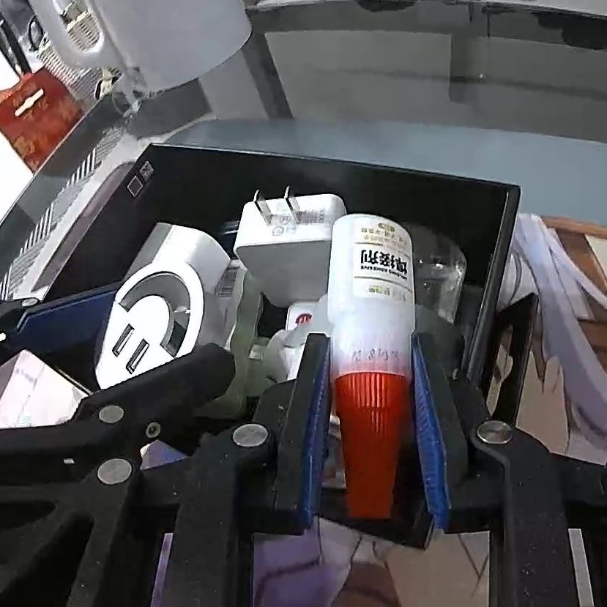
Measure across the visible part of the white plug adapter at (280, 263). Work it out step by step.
Real size ≈ 4.5 cm
Opposite edges: (271, 300), (298, 197)
Apparent size = √((298 − 271)² + (300 − 197)²) = 106 px
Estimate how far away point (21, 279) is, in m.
0.274
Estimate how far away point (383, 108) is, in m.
0.378
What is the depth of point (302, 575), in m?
0.142
